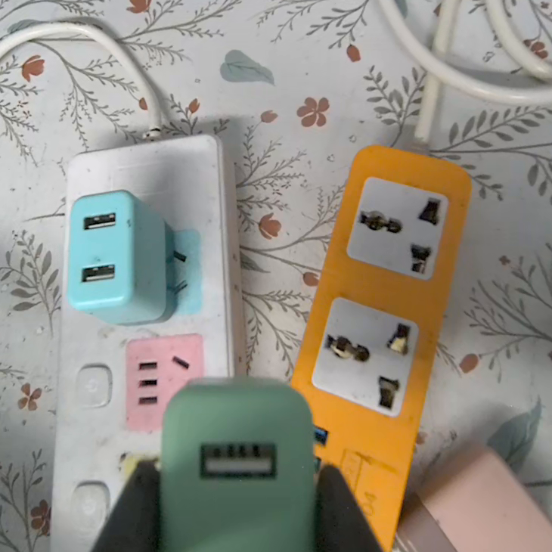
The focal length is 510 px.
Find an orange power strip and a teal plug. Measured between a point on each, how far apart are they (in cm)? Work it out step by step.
Orange power strip: pixel (369, 344), depth ≈ 19.8 cm
Teal plug: pixel (117, 284), depth ≈ 17.8 cm
Gap in the image plane ≈ 9.6 cm
Depth gap = 19.8 − 17.8 = 2.0 cm
Distance = √(gap in the image plane² + depth gap²) = √(9.6² + 2.0²) = 9.8 cm
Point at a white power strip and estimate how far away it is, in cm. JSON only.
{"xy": [178, 174], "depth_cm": 23.5}
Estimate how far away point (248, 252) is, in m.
0.250
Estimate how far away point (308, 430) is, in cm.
8.4
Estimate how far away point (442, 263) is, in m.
0.201
